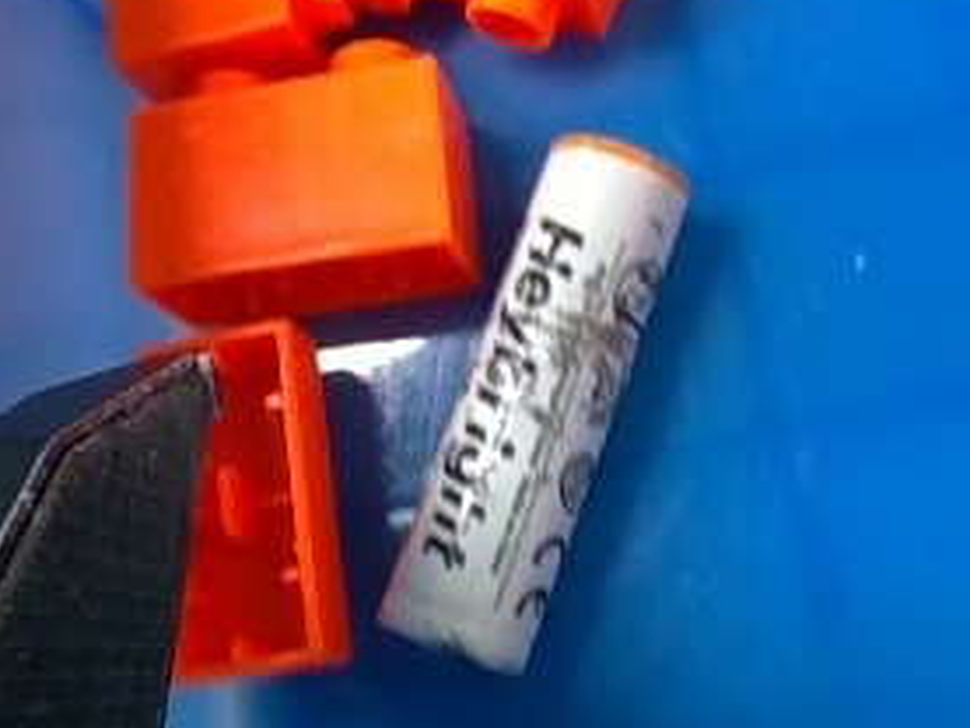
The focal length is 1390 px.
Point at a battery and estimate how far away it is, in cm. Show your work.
Position in the image: (506, 491)
Edges: (449, 649), (626, 144)
Apparent span = √((626 − 449)² + (649 − 144)²) = 535 px
Physical span ≈ 4.8 cm
Depth = focal length × physical span / apparent span = 1390 × 4.8 / 535 = 12.5 cm
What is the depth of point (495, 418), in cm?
12.4
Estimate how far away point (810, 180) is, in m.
0.14
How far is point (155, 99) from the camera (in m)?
0.14
